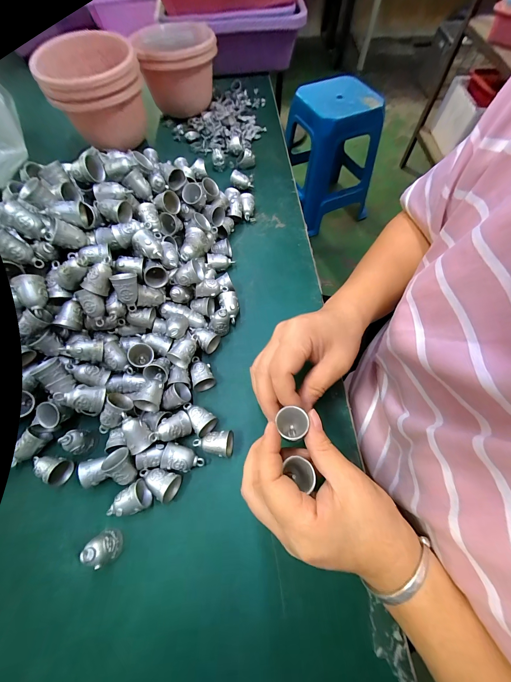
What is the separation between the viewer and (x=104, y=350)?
26.4 centimetres

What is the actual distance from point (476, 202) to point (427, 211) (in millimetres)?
69

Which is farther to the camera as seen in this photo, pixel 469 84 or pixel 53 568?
pixel 469 84

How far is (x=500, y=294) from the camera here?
0.16 metres

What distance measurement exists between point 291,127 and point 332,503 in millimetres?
1288

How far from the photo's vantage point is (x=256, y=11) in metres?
0.46

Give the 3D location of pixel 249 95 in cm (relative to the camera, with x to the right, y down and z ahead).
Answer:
(-1.3, -49.1, 52.3)

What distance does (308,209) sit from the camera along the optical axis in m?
1.17

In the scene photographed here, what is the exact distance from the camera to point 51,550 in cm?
22.8

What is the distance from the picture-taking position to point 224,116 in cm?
48.9

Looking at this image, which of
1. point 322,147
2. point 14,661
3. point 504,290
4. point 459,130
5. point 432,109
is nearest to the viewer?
point 504,290

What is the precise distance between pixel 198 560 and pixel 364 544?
0.490 feet

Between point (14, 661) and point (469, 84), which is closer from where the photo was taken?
point (14, 661)

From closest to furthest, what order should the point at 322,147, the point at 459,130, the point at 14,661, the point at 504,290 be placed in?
the point at 504,290, the point at 14,661, the point at 322,147, the point at 459,130

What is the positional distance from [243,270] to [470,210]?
24.4 cm

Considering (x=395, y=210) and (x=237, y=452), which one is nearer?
(x=237, y=452)

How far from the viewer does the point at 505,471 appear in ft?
0.46

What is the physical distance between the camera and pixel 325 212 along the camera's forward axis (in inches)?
47.83

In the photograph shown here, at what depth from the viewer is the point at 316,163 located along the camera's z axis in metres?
1.02

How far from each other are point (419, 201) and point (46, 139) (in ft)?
2.39

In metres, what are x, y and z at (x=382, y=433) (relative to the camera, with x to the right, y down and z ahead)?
(0.137, 0.099, 0.282)

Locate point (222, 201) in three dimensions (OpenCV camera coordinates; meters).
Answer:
(-0.046, -0.193, 0.362)

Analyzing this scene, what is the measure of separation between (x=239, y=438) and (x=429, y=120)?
1717mm
